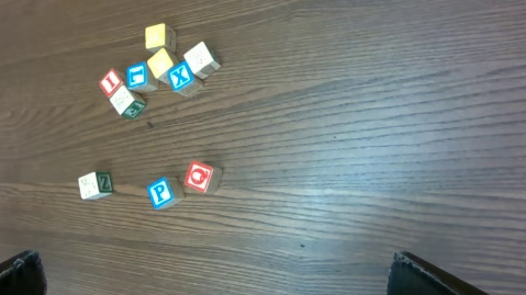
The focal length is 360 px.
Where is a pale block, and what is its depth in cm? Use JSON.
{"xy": [163, 60], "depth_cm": 45.2}
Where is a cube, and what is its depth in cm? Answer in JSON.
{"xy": [199, 57], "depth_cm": 43.1}
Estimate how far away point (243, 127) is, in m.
0.43
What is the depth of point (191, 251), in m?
0.43
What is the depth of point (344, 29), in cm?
39.4
